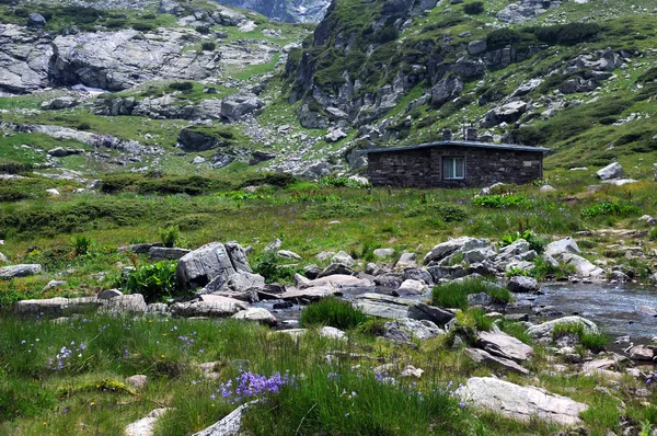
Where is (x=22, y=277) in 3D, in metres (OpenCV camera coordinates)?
(-8.45, 1.65, 14.26)

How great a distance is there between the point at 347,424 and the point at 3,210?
25.5m

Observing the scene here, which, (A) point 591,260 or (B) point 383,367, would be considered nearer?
(B) point 383,367

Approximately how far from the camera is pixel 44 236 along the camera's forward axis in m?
21.9

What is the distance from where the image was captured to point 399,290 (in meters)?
12.1

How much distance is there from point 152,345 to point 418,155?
111 feet

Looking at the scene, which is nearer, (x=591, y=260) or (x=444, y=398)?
(x=444, y=398)

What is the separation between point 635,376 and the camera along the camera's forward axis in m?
5.89

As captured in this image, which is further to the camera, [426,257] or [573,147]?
[573,147]

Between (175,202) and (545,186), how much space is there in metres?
20.4

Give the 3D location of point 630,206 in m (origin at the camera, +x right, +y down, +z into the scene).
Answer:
(11.07, -0.42, 18.95)

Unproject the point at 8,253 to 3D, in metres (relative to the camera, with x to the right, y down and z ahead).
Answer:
(-11.51, 1.28, 18.56)

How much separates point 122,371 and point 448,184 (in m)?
33.3

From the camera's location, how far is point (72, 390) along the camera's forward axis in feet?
16.5

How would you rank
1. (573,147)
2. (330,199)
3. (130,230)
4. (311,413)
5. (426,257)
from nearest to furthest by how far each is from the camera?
1. (311,413)
2. (426,257)
3. (130,230)
4. (330,199)
5. (573,147)

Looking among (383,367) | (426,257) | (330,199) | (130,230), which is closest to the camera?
(383,367)

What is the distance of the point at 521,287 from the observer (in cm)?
1184

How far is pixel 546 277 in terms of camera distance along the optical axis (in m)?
13.1

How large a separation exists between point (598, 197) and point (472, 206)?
17.8 feet

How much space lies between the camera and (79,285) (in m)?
13.1

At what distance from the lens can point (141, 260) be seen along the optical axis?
16.4m

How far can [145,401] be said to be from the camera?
482 centimetres

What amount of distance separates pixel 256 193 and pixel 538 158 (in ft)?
69.6
